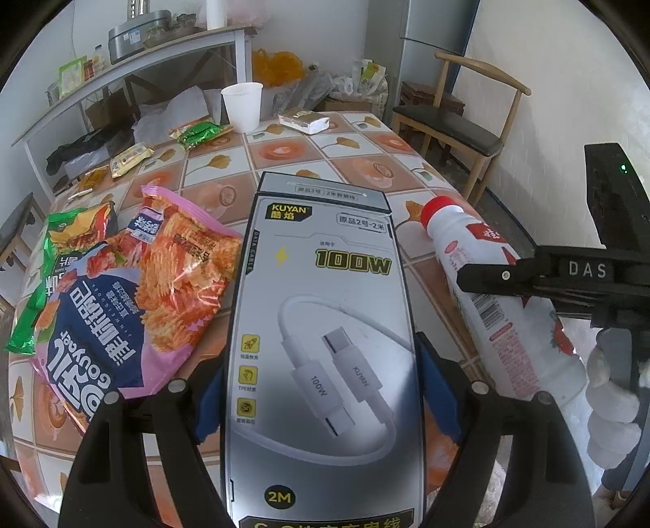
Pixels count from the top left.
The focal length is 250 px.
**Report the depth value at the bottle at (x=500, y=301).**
13 cm

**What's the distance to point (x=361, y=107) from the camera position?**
125 cm

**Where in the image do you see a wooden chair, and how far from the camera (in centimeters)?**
(x=459, y=122), 78 cm

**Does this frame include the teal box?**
No

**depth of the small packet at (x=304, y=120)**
37 cm

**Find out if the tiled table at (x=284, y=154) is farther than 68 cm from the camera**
No

